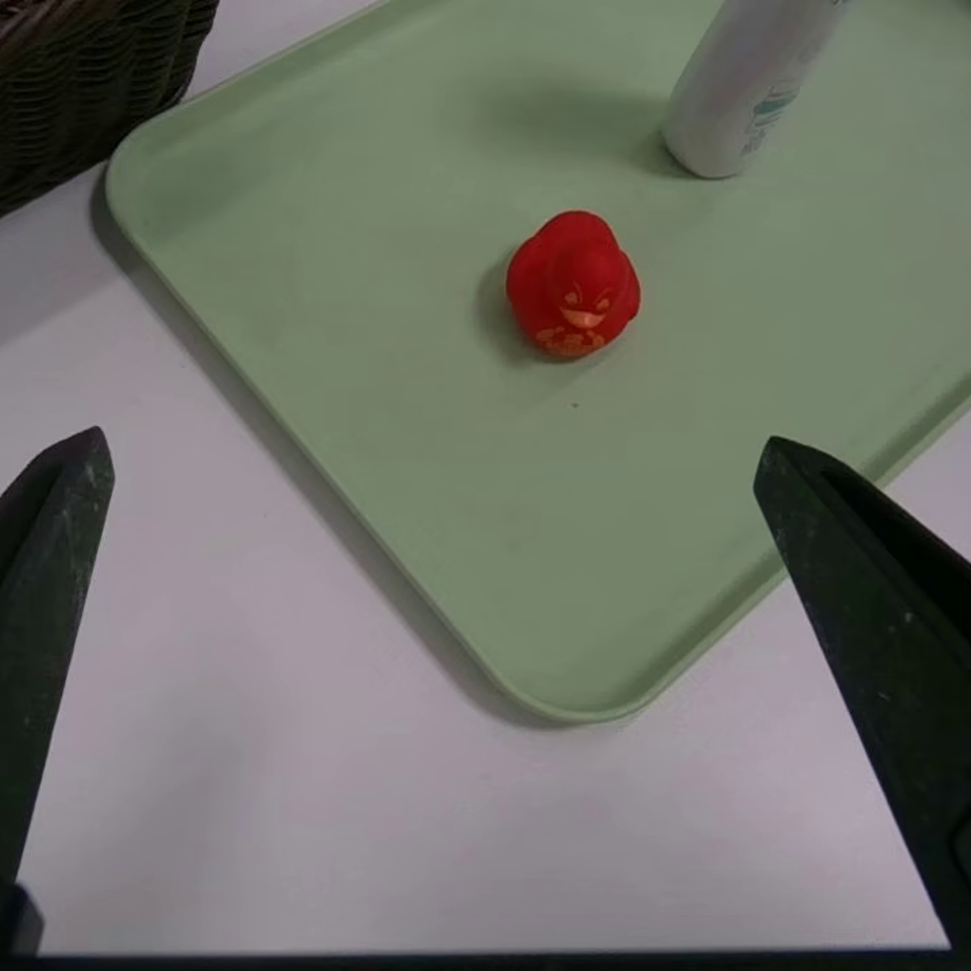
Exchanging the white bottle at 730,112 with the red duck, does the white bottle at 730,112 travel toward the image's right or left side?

Left.

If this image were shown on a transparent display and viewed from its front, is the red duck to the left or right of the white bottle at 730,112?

Left.

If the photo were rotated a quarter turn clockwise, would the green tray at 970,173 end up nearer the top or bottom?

Bottom.

